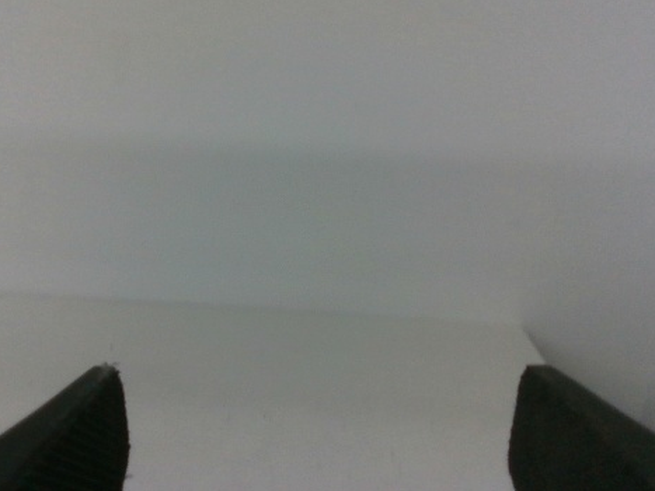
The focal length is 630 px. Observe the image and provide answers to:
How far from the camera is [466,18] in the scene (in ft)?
1.88

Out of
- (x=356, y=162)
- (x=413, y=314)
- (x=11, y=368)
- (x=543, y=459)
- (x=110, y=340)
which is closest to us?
(x=543, y=459)

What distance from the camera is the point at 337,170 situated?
62.1 centimetres

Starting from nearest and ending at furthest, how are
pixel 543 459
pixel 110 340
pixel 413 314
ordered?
pixel 543 459, pixel 110 340, pixel 413 314

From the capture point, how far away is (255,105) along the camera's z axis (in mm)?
597

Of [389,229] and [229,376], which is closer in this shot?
[229,376]

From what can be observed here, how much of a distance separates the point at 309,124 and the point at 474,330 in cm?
26.7

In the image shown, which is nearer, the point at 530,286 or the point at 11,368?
the point at 11,368

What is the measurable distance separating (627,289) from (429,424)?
30.0 centimetres

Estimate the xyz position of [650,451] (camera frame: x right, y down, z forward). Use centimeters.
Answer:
(4.3, 2.8, 8.8)

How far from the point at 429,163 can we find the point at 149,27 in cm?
29.1

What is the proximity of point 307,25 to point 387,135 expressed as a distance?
0.410ft

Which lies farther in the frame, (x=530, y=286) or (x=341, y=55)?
(x=530, y=286)

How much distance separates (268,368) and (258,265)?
0.466 ft

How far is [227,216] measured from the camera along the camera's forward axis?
636 mm

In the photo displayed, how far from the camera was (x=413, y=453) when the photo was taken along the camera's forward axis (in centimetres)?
45.6

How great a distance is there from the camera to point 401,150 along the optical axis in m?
0.61

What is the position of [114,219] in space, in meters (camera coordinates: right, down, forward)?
(-0.217, -0.026, 0.636)

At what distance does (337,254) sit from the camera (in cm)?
65.3

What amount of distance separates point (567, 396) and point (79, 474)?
0.247 ft

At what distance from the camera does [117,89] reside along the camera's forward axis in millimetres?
589

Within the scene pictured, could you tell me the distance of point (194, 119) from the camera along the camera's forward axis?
1.971ft

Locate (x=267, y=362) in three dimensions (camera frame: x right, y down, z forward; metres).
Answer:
(-0.053, 0.102, 0.552)
